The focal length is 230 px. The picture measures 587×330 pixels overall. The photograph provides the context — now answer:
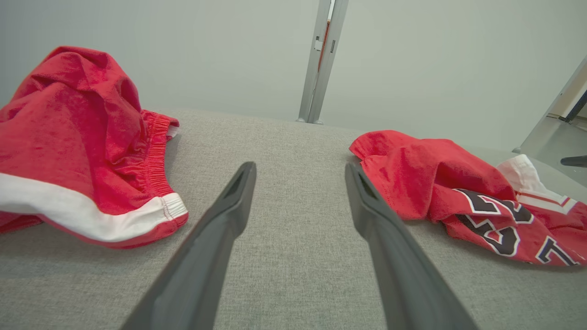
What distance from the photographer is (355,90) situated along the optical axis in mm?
756

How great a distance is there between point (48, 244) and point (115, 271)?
6.6 cm

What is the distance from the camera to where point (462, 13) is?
25.75 inches

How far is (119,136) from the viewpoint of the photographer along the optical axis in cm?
19.4

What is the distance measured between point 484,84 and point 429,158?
82.3cm

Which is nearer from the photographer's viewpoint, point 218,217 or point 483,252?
point 218,217

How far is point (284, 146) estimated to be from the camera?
1.134 ft

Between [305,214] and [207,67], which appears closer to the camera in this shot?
[305,214]

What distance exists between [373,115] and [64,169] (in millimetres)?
819

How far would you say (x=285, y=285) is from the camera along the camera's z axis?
7.03 inches

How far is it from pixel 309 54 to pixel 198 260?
0.712 meters

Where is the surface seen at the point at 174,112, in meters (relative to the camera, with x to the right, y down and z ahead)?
(-0.217, -0.085, 0.406)

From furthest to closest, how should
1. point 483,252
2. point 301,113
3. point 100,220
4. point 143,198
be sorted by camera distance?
point 301,113 → point 483,252 → point 143,198 → point 100,220

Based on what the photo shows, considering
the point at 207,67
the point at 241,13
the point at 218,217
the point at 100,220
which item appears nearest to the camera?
the point at 218,217

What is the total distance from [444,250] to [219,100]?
0.702m

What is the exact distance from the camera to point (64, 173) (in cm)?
14.5

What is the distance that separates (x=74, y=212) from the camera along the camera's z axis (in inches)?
5.40

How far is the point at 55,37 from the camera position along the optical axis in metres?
0.576

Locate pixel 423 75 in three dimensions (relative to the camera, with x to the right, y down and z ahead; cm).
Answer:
(44.4, -28.4, 74.9)

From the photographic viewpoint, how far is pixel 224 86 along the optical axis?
27.83 inches

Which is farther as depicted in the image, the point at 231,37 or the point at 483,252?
the point at 231,37

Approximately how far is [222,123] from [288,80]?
39.3 cm

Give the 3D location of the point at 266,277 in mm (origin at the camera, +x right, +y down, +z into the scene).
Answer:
(-22, 96, 181)
